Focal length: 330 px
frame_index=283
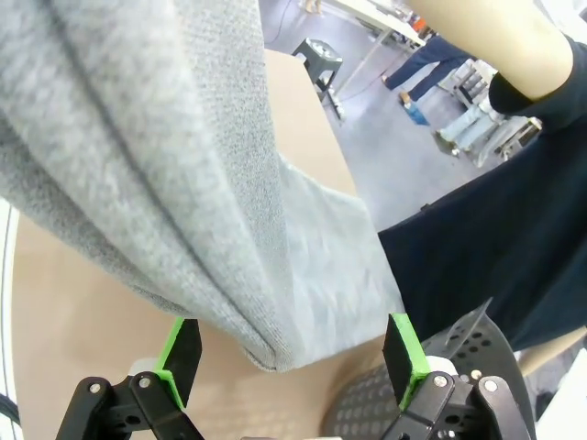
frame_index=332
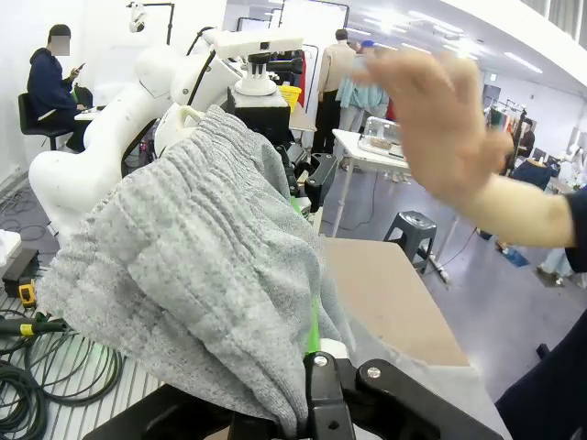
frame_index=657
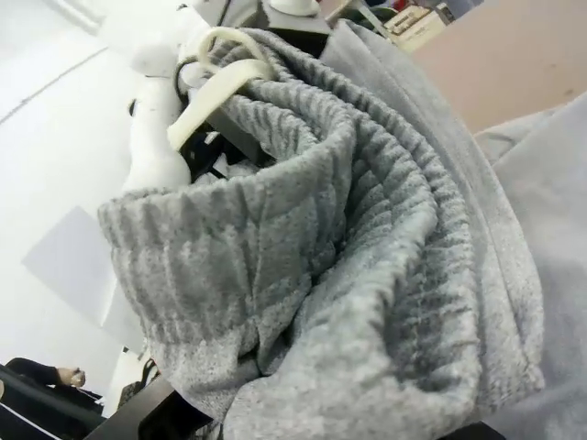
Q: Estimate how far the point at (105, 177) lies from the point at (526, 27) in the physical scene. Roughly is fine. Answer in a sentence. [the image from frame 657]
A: In the real scene, the point at (526, 27) and the point at (105, 177) are separated by 10 ft, point to point.
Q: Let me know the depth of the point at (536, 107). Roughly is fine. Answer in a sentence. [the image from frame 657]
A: The camera's distance to the point at (536, 107) comes out to 1 ft.
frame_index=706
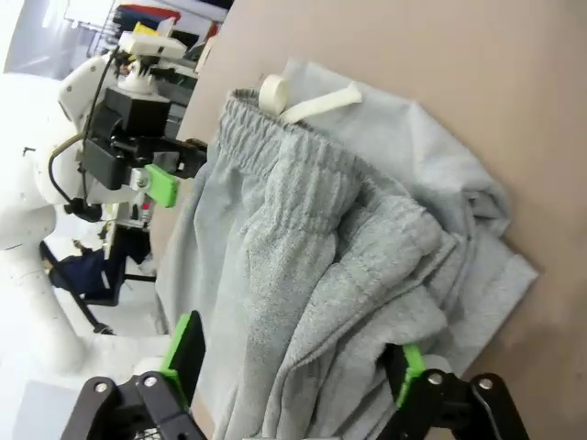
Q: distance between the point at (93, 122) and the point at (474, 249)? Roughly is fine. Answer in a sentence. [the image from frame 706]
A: The 3D distance between the point at (93, 122) and the point at (474, 249) comes to 1 ft.
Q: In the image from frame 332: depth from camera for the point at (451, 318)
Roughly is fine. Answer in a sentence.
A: Along the camera's viewing axis, the point at (451, 318) is 7 ft out.
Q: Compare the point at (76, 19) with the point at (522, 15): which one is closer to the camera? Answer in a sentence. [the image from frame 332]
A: From the camera's viewpoint, the closer of the point at (76, 19) and the point at (522, 15) is the point at (76, 19).
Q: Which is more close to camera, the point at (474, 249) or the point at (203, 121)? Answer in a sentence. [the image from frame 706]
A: Between the point at (474, 249) and the point at (203, 121), the one more in the foreground is the point at (474, 249).
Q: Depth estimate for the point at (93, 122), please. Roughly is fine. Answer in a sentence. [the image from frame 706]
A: The distance between the lens and the point at (93, 122) is 1 ft.
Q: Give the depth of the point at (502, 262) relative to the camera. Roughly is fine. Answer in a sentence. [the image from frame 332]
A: The range from the camera to the point at (502, 262) is 9 ft.
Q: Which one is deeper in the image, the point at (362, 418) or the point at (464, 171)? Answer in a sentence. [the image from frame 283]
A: Looking at the point at (464, 171) and the point at (362, 418), the one further back is the point at (464, 171).
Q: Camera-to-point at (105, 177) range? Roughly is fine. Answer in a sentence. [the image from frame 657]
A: The point at (105, 177) is at a depth of 8 ft.
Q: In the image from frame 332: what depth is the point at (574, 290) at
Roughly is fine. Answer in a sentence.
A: The point at (574, 290) appears at a camera distance of 8 ft.
